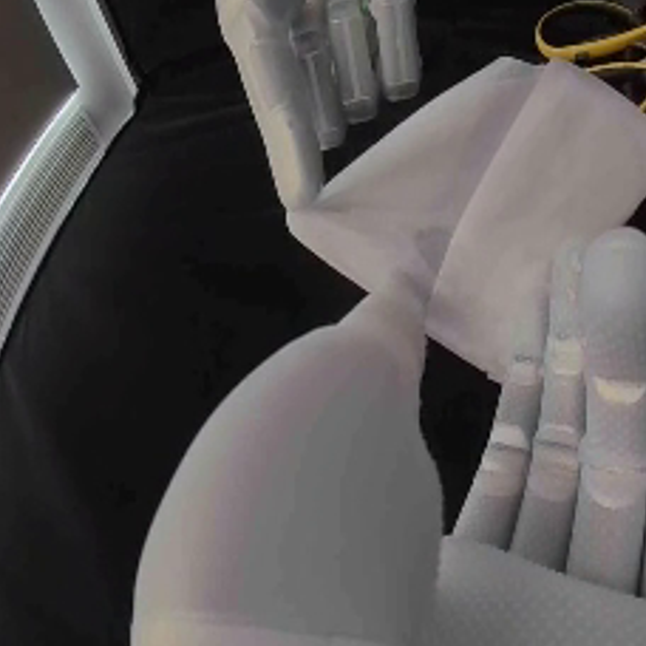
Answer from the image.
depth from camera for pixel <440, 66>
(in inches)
I'd say 34.1 in.
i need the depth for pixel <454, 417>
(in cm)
It's about 54.3 cm away.
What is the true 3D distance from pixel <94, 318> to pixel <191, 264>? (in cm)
Somewhere around 30.8 cm.
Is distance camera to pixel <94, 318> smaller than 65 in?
Yes
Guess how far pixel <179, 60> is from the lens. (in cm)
I'd say 128.6 cm.
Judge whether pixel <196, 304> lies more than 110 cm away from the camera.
No
